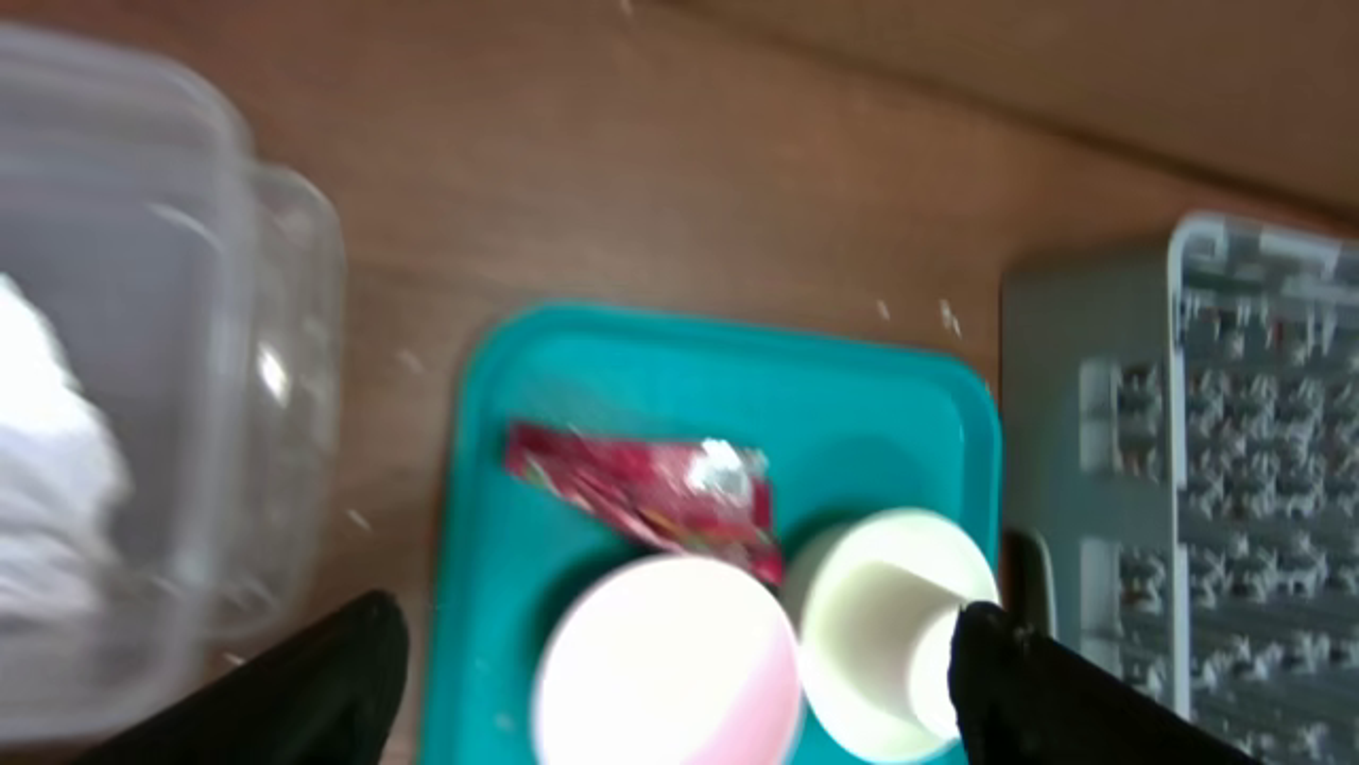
[request] Work out the camera-relative left/right, up/down and forward/back move that takes the small red wrapper located at 682,496 to the spot where the grey dish rack located at 1228,530 is. (Unit: millimeters)
[reply] 373 mm right, 47 mm down, 138 mm forward
[request] Is the small red wrapper less wide than 80 mm?
[reply] yes
